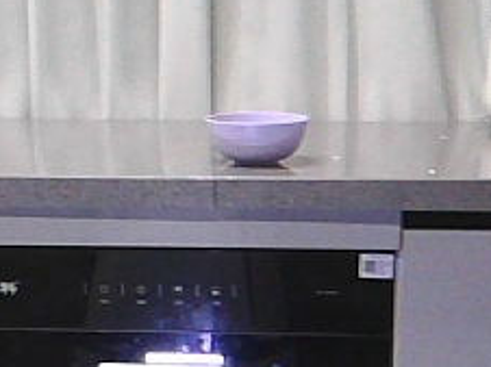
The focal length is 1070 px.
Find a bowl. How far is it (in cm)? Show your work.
Pixel: (255, 137)
Edges: (211, 137), (303, 137)
Size in the image = 303 - 211 = 92 px
Physical size: about 11.5 cm
Depth = focal length * physical size / size in the image = 1070 * 11.5 / 92 = 133.8 cm
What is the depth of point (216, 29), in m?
1.867
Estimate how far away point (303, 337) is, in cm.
135.5
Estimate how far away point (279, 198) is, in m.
1.296
